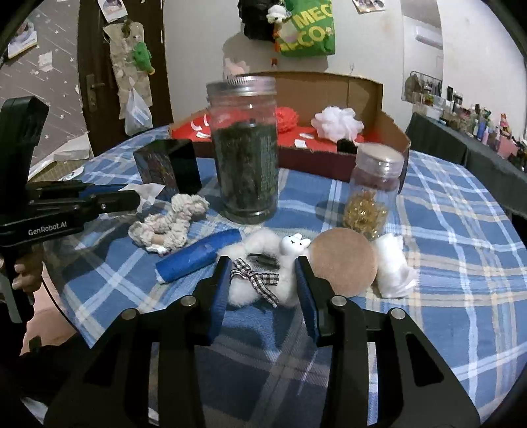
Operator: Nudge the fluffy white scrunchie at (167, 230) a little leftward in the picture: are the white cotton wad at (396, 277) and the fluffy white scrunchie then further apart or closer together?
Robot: further apart
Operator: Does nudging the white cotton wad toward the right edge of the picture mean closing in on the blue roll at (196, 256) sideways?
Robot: no
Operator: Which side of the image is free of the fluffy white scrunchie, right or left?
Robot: right
